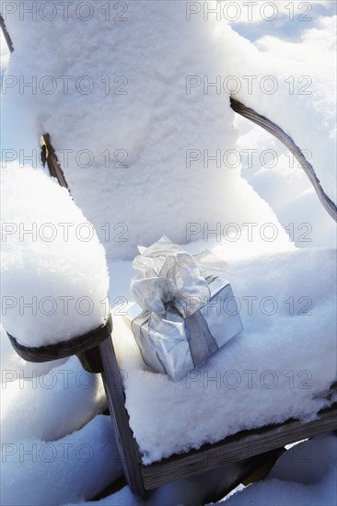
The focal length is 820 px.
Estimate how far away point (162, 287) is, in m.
1.209
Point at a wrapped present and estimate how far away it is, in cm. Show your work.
Position in the image: (180, 308)
Opposite edges: (174, 244), (185, 373)
Span in the image = √((185 - 174)² + (373 - 244)²) = 129 px
True span ≈ 18.8 cm
Depth = focal length · true span / span in the image = 820 · 18.8 / 129 = 119.5 cm
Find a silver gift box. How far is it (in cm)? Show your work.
Position in the image: (186, 331)
Opposite edges: (141, 351), (237, 308)
Span in the image = √((237 - 141)² + (351 - 308)²) = 105 px
True span ≈ 15.1 cm
Depth = focal length · true span / span in the image = 820 · 15.1 / 105 = 117.9 cm
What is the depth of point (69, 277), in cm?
107.1
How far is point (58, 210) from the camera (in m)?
1.139
